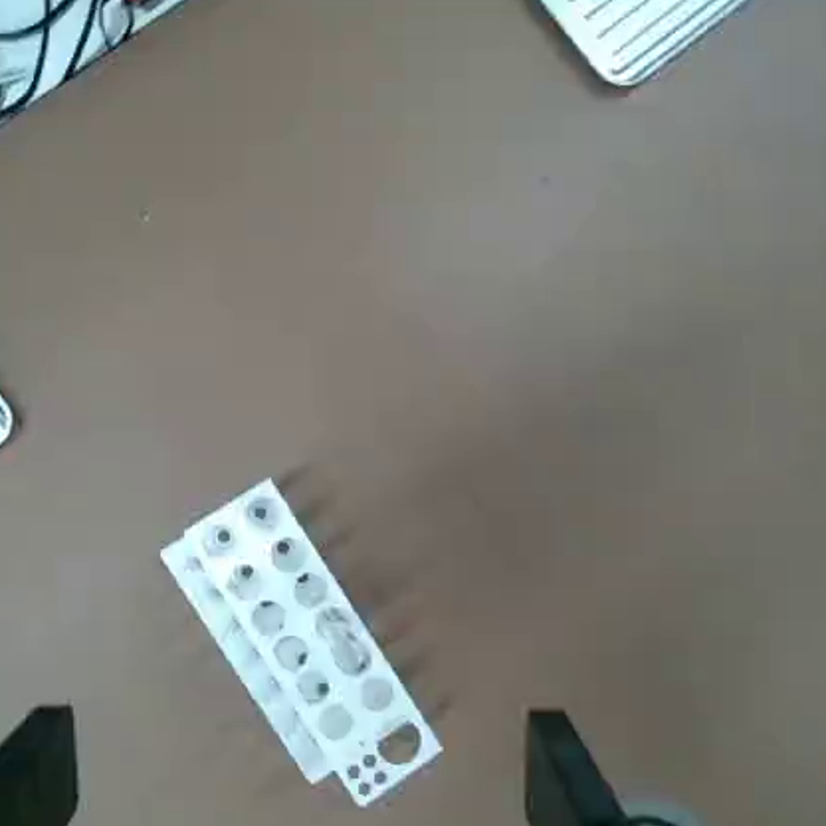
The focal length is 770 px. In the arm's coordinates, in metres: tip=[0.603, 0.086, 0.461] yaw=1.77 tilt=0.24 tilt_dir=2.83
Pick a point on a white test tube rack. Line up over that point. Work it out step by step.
White test tube rack: pixel (302, 640)
Spot straight below the gripper: (279, 591)
Gap right in the picture ≈ 0.015 m
Gap up in the picture ≈ -0.033 m
Picture right, in the arm's axes = (cos(yaw), sin(yaw)) = (cos(1.77), sin(1.77)) = (-0.198, 0.980)
Picture up, in the arm's axes = (-sin(yaw), cos(yaw)) = (-0.980, -0.198)
Move = gap right · picture right + gap up · picture up = 0.015 · (-0.198, 0.980) + (-0.033) · (-0.980, -0.198) = (0.029, 0.021) m
Target = tip + move = (0.603, 0.086) + (0.029, 0.021) = (0.632, 0.107) m
Distance to move = √(0.029² + 0.021²) = 0.036 m
Lined up to begin with (within 0.02 m)? 0.036 ≥ 0.02, so no
